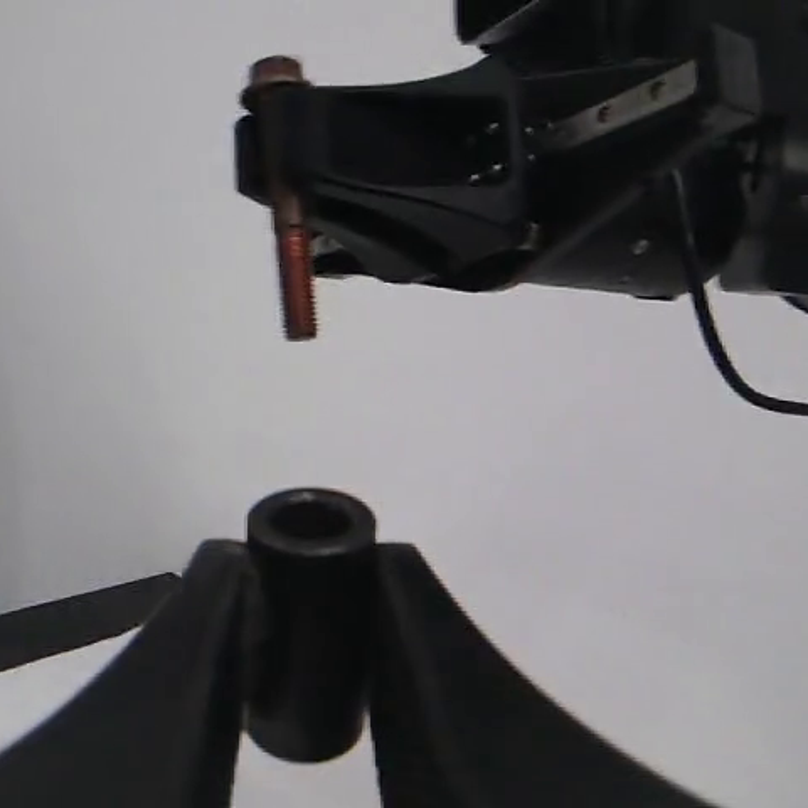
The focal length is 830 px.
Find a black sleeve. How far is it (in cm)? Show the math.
Location: (310, 675)
Opposite edges: (311, 488), (314, 761)
Apparent span = √((314 - 311)² + (761 - 488)²) = 273 px
Real span ≈ 3.6 cm
Distance = focal length · real span / apparent span = 830 · 3.6 / 273 = 10.9 cm
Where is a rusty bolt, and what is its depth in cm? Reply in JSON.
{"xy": [293, 253], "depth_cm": 20.1}
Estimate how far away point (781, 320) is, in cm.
61.0
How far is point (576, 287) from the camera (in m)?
0.285
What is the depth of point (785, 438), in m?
0.627
